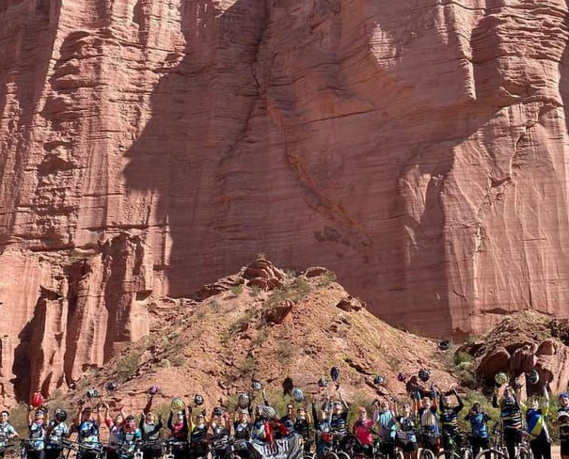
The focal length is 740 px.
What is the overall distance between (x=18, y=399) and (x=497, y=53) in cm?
2641

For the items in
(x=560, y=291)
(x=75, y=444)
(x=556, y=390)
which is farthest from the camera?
(x=560, y=291)

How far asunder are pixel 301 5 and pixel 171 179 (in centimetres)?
1224

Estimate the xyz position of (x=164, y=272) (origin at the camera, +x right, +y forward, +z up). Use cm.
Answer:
(-611, 3731, -217)

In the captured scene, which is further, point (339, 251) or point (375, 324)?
point (339, 251)

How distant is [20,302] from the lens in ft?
110

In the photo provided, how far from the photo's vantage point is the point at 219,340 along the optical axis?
24225mm

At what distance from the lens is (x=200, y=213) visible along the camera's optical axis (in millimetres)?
38651

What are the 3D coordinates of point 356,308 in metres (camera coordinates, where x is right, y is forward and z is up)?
(2.61, 26.67, -2.84)

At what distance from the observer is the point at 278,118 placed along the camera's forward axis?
39364 millimetres

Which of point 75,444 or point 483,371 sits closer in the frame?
point 75,444

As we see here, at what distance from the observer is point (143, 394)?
2065 cm

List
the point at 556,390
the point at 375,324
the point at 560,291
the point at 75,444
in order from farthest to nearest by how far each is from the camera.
the point at 560,291 → the point at 375,324 → the point at 556,390 → the point at 75,444

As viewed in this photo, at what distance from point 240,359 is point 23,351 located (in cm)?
1402

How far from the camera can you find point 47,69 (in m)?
41.9

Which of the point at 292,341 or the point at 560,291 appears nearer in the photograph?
the point at 292,341

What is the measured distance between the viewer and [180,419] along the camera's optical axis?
1309cm

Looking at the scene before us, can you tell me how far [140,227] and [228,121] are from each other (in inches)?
305

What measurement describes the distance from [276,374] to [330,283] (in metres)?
5.96

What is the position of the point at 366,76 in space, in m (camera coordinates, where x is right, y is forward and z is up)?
(4.04, 36.77, 7.56)

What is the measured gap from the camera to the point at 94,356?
31.6 m

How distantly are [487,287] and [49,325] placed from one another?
1906cm

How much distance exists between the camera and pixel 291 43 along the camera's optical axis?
40801mm
